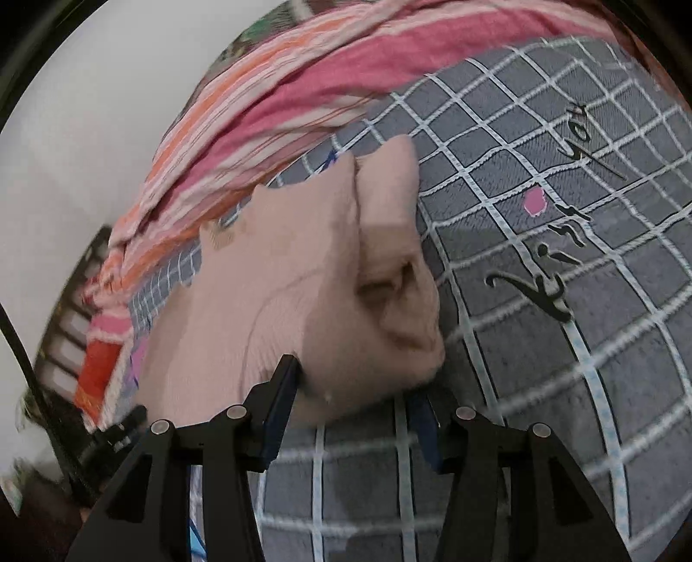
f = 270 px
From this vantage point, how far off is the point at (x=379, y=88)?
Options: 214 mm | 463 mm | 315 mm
214 mm

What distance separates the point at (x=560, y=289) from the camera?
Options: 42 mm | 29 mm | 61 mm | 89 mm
89 mm

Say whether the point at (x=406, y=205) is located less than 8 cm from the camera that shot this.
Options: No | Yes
No

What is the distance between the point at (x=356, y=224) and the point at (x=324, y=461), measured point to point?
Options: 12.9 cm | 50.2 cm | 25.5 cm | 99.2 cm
12.9 cm

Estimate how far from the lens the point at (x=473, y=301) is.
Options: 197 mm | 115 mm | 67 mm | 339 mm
115 mm

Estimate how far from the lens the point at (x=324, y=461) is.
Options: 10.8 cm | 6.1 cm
10.8 cm

